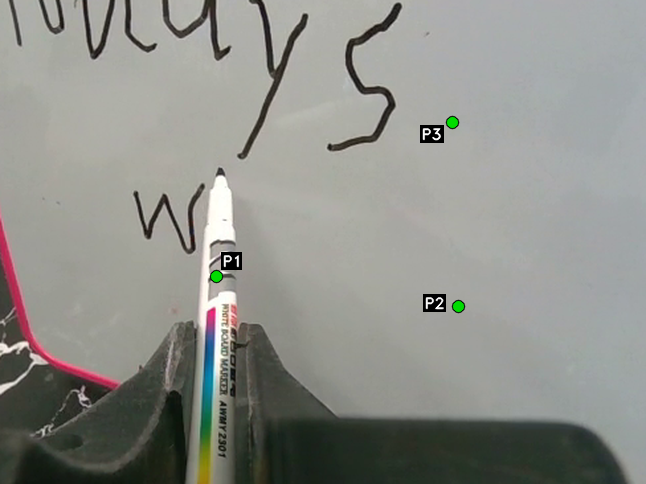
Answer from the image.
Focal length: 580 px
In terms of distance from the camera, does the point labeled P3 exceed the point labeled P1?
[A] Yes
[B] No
A
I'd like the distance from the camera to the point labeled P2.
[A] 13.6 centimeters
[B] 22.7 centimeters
B
